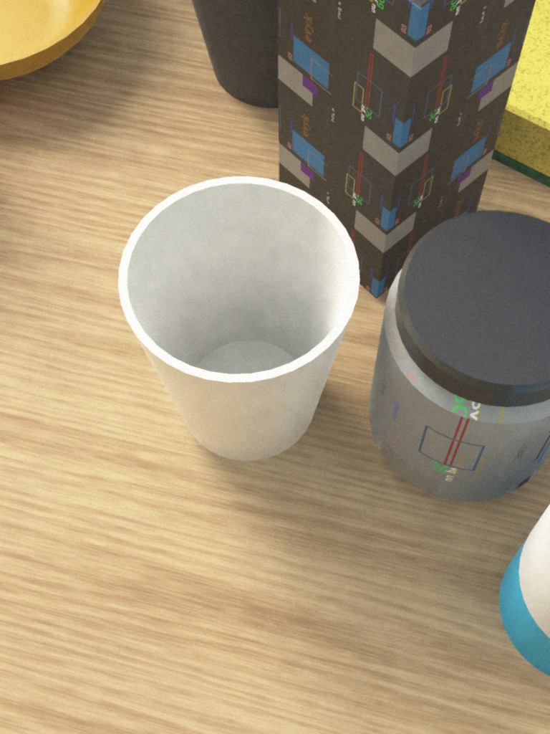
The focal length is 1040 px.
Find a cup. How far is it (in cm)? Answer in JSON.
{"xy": [240, 307], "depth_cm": 44.6}
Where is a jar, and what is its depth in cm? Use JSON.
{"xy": [468, 358], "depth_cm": 34.7}
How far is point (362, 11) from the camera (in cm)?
34.6
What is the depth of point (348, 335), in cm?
47.2
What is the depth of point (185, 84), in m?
0.540
